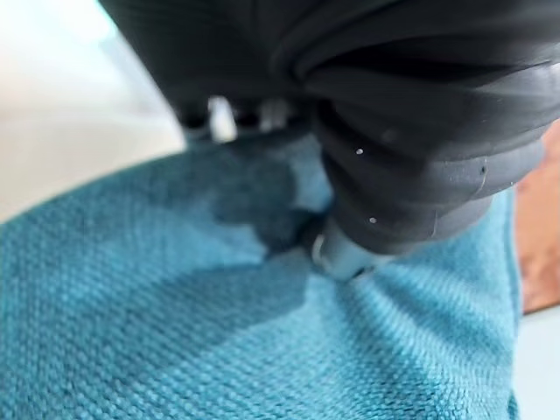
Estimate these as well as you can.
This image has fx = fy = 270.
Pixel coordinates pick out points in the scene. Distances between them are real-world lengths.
<question>If I drew a straight line from the spot at pixel x=458, y=179 to the spot at pixel x=90, y=343, how long would it be?</question>
<answer>The distance is about 10.1 cm.</answer>
<question>Give the depth of the spot at pixel x=505, y=171 relative to the camera.</question>
<answer>It's 6.6 cm away.</answer>
<question>Quick one: depth of the spot at pixel x=458, y=179?</question>
<answer>I'd say 6.4 cm.</answer>
<question>Which of the spot at pixel x=402, y=268 and the spot at pixel x=165, y=51 is the camera farther from?</question>
<answer>The spot at pixel x=402, y=268 lies farther out.</answer>
<question>Work out how far the spot at pixel x=450, y=315 is from the camera's viewpoint.</question>
<answer>Around 10.2 cm.</answer>
<question>Given 4 cm, is the spot at pixel x=90, y=343 nearer the camera than that?</question>
<answer>No</answer>
